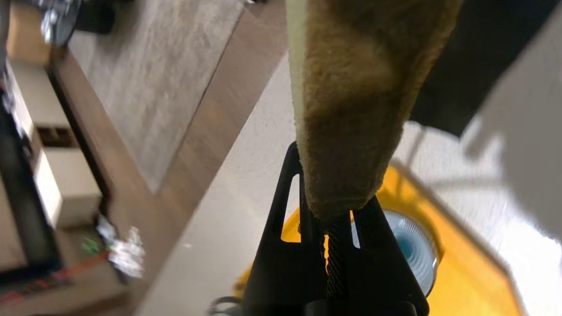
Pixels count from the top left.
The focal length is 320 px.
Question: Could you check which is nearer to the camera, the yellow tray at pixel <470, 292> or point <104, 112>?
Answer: The yellow tray at pixel <470, 292>

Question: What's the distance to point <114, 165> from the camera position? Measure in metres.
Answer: Roughly 2.688 metres

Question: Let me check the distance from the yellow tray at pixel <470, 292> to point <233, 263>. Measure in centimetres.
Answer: Roughly 39.6 centimetres

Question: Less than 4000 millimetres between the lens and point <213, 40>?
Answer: Yes

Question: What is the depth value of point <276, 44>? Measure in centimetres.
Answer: Roughly 156.2 centimetres

